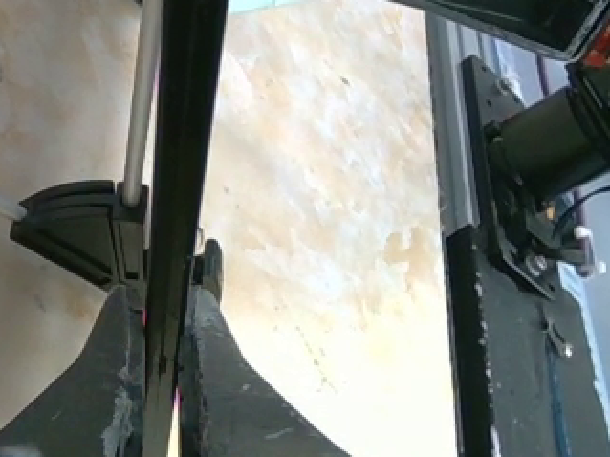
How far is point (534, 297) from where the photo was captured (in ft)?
1.743

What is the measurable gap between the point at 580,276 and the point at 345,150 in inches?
9.78

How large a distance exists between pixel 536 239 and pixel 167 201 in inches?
19.06

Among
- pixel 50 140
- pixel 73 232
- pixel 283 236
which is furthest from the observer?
pixel 283 236

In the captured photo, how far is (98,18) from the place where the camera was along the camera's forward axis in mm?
330

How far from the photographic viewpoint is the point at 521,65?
73.7cm

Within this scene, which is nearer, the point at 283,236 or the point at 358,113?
the point at 283,236

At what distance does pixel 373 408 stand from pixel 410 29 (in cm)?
32.4

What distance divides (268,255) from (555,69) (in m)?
0.505

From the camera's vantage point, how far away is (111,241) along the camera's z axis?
24.1cm

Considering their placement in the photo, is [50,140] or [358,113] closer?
[50,140]

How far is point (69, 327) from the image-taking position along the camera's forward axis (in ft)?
0.826

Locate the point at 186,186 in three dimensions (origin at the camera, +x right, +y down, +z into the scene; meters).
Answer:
(-0.013, -0.005, 0.089)

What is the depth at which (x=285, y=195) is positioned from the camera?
383 mm

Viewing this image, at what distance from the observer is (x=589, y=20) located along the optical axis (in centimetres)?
29.6

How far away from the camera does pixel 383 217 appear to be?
0.446m

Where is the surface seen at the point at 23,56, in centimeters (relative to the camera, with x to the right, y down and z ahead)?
(-10.2, -6.3, 28.7)

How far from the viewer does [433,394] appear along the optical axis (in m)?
0.404

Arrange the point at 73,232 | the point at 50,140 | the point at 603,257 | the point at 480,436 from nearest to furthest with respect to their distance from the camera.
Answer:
the point at 73,232
the point at 50,140
the point at 480,436
the point at 603,257

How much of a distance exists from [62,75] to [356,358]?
0.570 feet

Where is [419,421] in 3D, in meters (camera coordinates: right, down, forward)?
(0.049, 0.086, 0.386)

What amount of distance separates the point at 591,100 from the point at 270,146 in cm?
24.0

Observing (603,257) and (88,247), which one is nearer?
(88,247)
